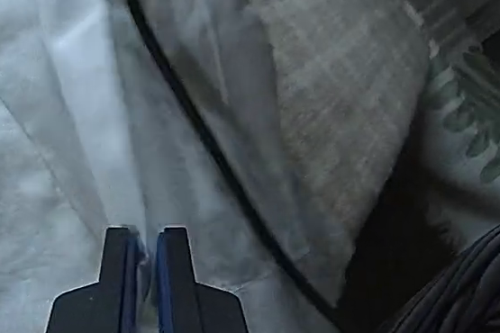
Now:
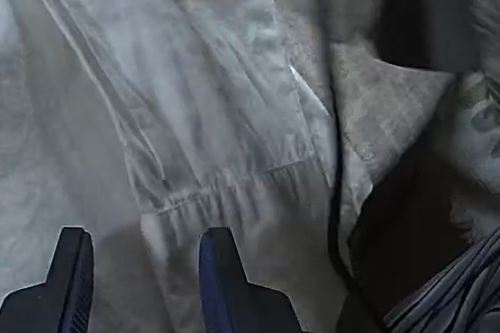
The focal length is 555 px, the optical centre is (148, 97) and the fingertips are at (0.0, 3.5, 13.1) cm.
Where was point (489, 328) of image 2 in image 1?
out of view
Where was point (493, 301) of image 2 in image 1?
out of view
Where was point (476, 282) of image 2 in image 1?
[451, 311]
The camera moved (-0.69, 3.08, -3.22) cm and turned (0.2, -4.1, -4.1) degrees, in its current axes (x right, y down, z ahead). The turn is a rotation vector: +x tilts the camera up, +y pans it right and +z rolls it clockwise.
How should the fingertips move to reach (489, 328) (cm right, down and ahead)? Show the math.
Match in image 1: out of view, so can't triangulate
Estimated depth ≈ 23.4 cm
Right of the camera ≈ 18.1 cm
Down from the camera ≈ 12.2 cm
From the fingertips = (right, down, depth) - fingertips = (18.1, 12.2, 23.4) - (0.0, 3.5, 13.1) = (18.1, 8.7, 10.3) cm
Is that point where the fingertips would close? no
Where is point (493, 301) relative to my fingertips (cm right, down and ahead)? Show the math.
Match in image 1: out of view, so can't triangulate
Estimated depth ≈ 24.3 cm
Right of the camera ≈ 18.7 cm
Down from the camera ≈ 11.1 cm
From the fingertips = (right, down, depth) - fingertips = (18.7, 11.1, 24.3) - (0.0, 3.5, 13.1) = (18.7, 7.6, 11.2) cm
Is that point where the fingertips would close? no
